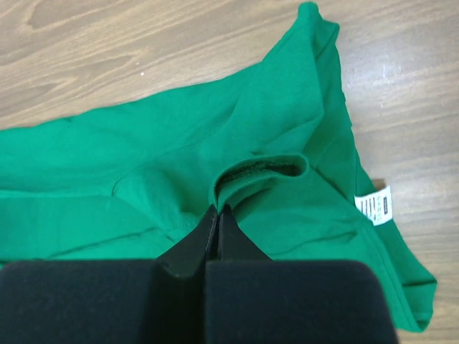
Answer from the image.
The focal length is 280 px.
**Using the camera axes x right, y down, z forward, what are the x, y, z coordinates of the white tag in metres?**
(0.114, 0.026, 0.222)

